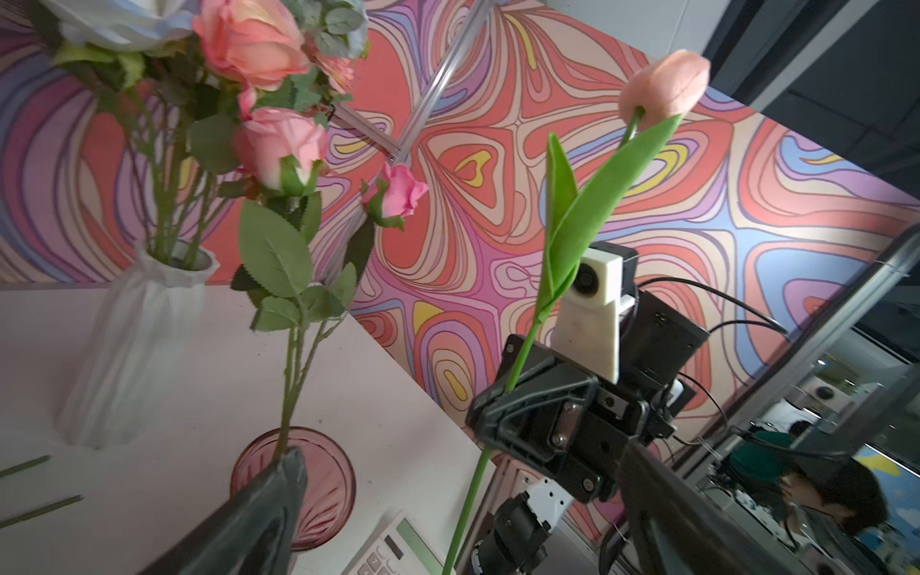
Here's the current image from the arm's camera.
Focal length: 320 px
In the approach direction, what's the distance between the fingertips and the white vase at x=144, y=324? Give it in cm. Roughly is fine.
22 cm
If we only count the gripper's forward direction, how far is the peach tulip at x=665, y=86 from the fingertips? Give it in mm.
125 mm
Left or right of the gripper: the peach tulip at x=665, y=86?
right
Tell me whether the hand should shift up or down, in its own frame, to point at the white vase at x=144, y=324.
down
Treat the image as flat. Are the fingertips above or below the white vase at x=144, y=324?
below
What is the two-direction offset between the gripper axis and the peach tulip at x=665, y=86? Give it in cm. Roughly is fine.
10 cm to the right, 10 cm up
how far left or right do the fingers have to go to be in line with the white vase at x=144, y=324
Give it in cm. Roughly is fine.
32 cm to the left
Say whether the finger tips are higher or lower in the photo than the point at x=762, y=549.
higher
